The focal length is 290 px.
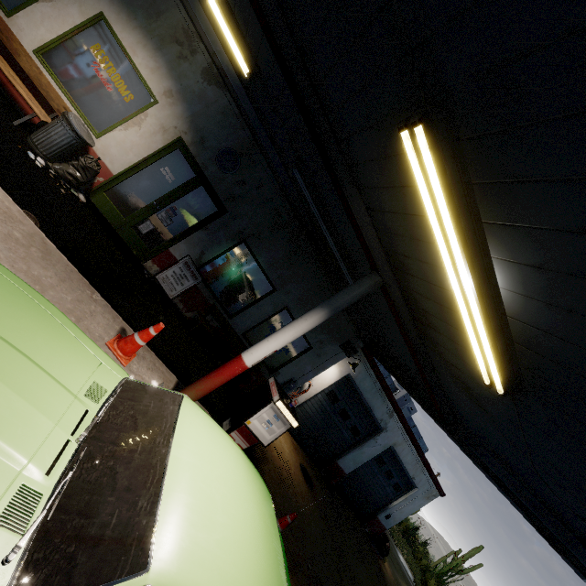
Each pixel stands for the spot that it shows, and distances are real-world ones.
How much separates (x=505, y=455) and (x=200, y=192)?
8.07 m

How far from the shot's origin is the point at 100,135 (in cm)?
639

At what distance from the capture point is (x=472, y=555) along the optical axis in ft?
108

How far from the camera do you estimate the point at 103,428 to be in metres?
2.07

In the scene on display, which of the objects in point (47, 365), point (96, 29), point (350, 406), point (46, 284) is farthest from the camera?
point (350, 406)

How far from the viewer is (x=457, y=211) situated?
2352 mm

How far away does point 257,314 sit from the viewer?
8.53 m

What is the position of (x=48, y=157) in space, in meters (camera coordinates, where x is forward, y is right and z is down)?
(5.85, -4.89, -2.71)

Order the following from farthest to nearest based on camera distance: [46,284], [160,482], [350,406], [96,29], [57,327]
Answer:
[350,406], [96,29], [46,284], [57,327], [160,482]

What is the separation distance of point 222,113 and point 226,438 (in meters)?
6.89

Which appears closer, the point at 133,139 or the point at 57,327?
the point at 57,327

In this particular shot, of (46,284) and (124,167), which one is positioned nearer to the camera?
(46,284)

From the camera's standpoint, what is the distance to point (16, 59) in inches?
221

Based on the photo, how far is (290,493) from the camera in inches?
310

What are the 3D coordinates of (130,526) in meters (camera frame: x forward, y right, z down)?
(1.58, -0.88, 1.26)

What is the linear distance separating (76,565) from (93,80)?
8090mm

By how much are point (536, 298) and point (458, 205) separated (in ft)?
3.09

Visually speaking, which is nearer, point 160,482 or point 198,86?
point 160,482

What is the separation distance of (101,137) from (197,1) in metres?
3.41

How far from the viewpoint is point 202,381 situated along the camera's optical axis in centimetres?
457

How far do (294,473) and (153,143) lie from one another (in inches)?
390

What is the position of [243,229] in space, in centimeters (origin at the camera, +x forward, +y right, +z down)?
(770, -131, -167)

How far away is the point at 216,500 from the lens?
209 centimetres
